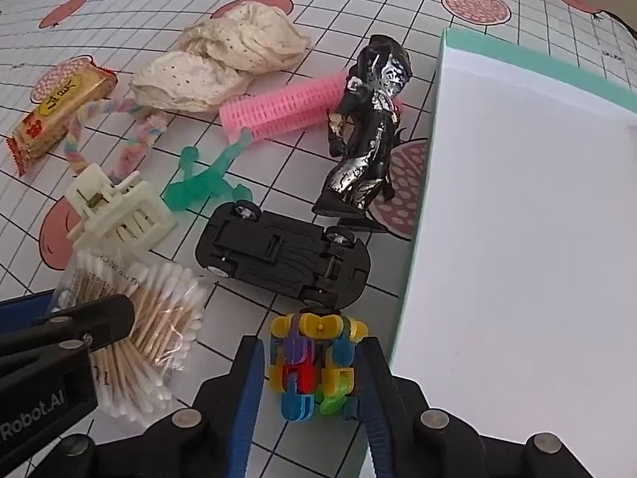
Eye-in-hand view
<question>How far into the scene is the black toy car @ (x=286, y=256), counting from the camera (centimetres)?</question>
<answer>Roughly 16 cm</answer>
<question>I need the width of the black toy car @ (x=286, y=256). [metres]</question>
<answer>Roughly 0.03 m</answer>
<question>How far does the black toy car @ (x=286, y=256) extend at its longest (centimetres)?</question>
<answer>Roughly 8 cm</answer>
